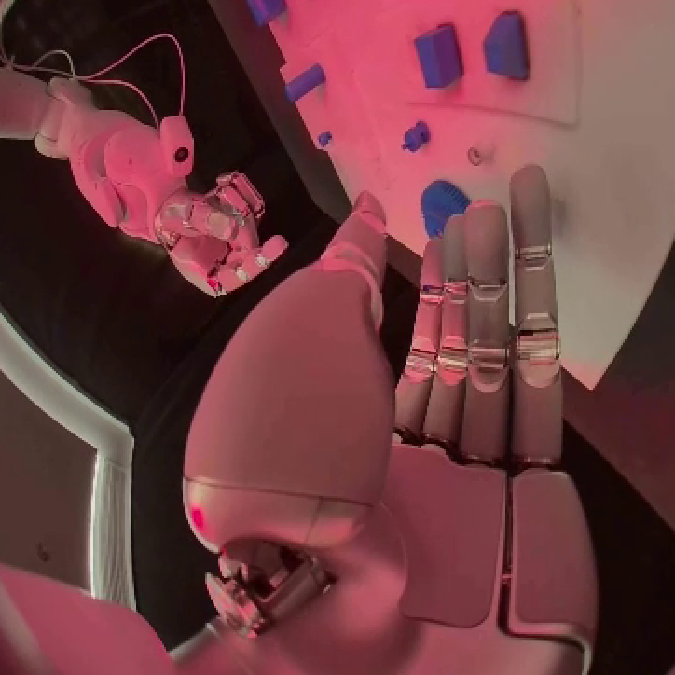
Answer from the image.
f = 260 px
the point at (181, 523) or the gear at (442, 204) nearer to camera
the gear at (442, 204)
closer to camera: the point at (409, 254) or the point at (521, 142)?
the point at (521, 142)
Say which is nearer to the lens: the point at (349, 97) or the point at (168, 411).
the point at (349, 97)
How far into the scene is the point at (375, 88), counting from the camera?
about 15.4 centimetres
